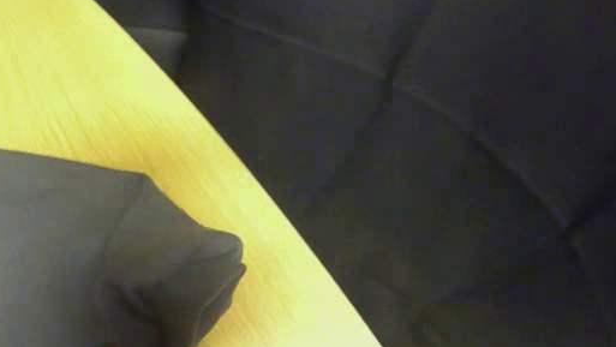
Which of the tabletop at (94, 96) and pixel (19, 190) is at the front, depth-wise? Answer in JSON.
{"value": "pixel (19, 190)"}

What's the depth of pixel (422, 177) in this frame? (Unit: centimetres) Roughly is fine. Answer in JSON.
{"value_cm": 51}

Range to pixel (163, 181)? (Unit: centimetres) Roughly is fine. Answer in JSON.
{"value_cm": 19}

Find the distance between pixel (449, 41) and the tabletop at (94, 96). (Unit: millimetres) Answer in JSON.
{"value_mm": 367}

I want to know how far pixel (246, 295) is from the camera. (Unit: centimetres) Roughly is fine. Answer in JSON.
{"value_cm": 17}

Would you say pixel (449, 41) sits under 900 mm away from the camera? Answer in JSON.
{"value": true}

